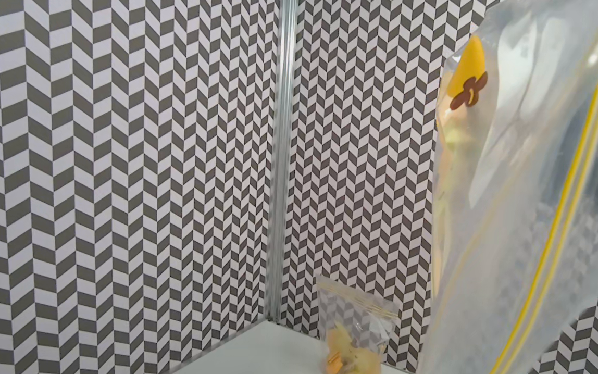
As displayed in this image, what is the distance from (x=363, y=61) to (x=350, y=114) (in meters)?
0.11

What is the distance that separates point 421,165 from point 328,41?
0.34 m

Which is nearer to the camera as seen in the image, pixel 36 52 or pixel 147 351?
pixel 36 52

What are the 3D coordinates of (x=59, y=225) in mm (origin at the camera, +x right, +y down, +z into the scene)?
(-326, 51, 552)

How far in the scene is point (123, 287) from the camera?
636 mm

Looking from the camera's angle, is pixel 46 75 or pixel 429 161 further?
pixel 429 161

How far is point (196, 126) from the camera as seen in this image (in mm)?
695

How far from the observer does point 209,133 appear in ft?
2.37

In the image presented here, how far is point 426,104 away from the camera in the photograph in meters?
0.69

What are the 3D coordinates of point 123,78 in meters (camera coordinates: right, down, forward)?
(-0.255, -0.152, 0.580)

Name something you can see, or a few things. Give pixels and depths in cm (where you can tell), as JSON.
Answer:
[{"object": "clear resealable bag", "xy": [561, 186]}, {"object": "small bag", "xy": [355, 347], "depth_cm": 65.9}]

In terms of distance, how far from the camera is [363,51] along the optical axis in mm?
756

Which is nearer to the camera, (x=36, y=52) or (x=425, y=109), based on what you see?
(x=36, y=52)

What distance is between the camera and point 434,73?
0.68 metres

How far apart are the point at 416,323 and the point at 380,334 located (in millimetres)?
170

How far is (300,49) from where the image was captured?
0.84 meters

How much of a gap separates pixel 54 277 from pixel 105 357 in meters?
0.16

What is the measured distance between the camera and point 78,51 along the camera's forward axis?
20.81 inches
